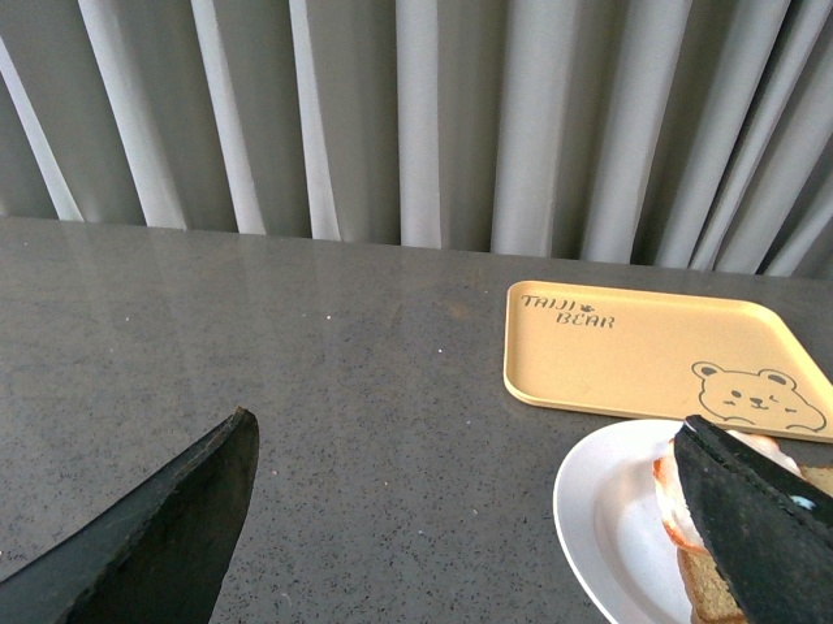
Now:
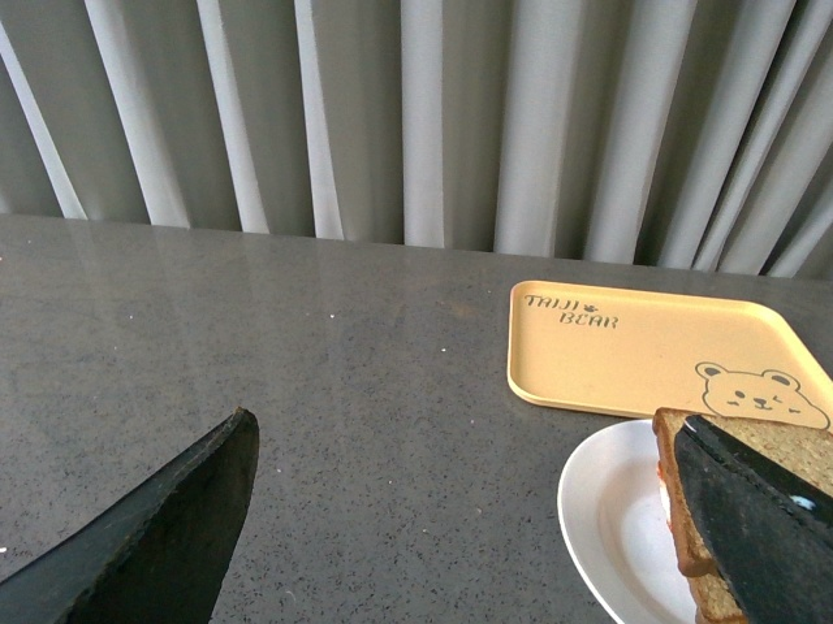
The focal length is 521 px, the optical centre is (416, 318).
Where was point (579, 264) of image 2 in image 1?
[576, 264]
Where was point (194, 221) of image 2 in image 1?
[191, 223]
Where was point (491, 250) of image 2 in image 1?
[488, 250]
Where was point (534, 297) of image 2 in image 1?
[530, 297]
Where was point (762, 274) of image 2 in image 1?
[759, 273]
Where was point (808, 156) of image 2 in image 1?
[804, 155]
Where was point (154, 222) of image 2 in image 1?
[150, 224]
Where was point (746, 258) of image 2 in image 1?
[743, 256]
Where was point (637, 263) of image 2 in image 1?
[634, 262]
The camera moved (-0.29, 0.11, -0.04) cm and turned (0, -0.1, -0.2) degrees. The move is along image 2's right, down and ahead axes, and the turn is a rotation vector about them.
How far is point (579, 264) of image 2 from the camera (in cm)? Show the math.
In image 1: (576, 264)
Lens distortion: small
Without the rotation = (576, 264) rotated by (0, 0.1, 0.2) degrees = (577, 265)
Parallax in x = 577 - 579 = -2 px, too small to triangulate
Estimated depth: about 71.6 cm
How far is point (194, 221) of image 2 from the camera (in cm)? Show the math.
In image 1: (191, 223)
Lens distortion: small
Without the rotation = (191, 223) rotated by (0, 0.1, 0.2) degrees = (192, 222)
Parallax in x = 192 - 194 = -2 px, too small to triangulate
Estimated depth: about 78.9 cm
